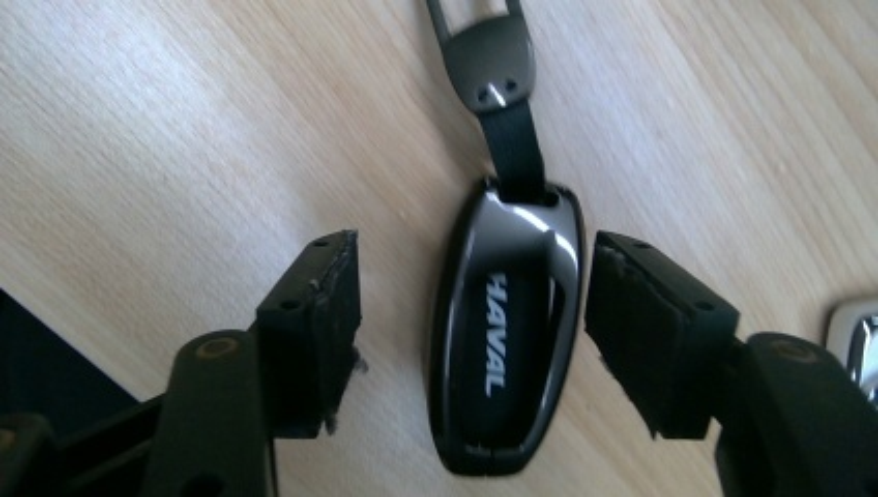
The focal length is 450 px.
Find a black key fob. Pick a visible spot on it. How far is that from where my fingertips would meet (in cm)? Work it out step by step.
Where the fingertips would meet: pixel (473, 274), depth ~ 11.2 cm
Black key fob: pixel (510, 286), depth ~ 11.7 cm
Ahead = object depth - fingertip depth = 11.7 - 11.2 = 0.5 cm
Right of the fingertips ~ 1.0 cm
Down from the fingertips ~ 0.3 cm
Straight-line distance = sqrt(ahead**2 + right**2 + down**2) = sqrt(0.5**2 + 1.0**2 + 0.3**2) = 1.2 cm
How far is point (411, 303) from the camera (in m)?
0.13
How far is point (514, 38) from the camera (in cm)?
10.4
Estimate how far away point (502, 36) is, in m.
0.10
